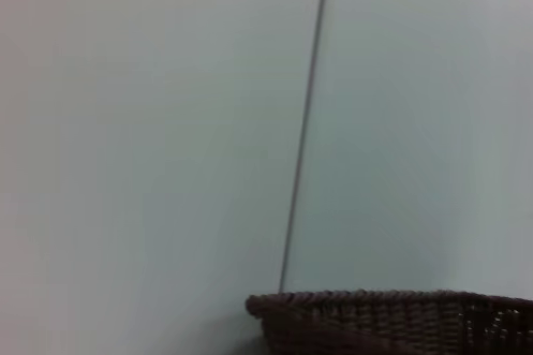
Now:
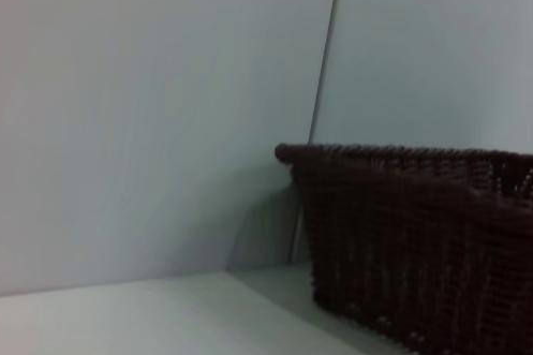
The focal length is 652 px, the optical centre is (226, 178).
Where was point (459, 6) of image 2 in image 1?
[419, 155]
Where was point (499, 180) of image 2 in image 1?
[469, 323]
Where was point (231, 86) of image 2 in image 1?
[201, 239]
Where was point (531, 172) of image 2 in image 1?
[499, 314]
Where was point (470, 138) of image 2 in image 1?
[438, 279]
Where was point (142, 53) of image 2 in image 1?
[113, 212]
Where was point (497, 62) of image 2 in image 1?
[459, 205]
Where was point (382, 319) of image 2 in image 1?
out of view
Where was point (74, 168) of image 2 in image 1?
[40, 330]
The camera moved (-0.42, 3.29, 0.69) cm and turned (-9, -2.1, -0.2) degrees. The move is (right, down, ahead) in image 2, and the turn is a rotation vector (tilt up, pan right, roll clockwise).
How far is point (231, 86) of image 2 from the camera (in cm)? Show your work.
In image 1: (201, 239)
Lens distortion: small
With the camera's turn undone = (201, 239) rotated by (9, 2.1, 0.2) degrees = (225, 136)
Shift in y = 136 - 86 = 50 px
Pixels from centre = 136 - 178 = -42 px
Depth = (focal length × move down - pixels from centre × move ahead) / shift = (652 × 3.29 - (-42) × 0.69) / 50 = (2145.08 - (-28.98)) / 50 = 2174.06 / 50 = 43.5 cm
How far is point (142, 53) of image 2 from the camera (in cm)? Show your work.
In image 1: (113, 212)
Lens distortion: small
With the camera's turn undone = (113, 212) rotated by (9, 2.1, 0.2) degrees = (137, 109)
Shift in y = 109 - 53 = 56 px
Pixels from centre = 109 - 178 = -69 px
Depth = (focal length × move down - pixels from centre × move ahead) / shift = (652 × 3.29 - (-69) × 0.69) / 56 = (2145.08 - (-47.61)) / 56 = 2192.69 / 56 = 39.2 cm
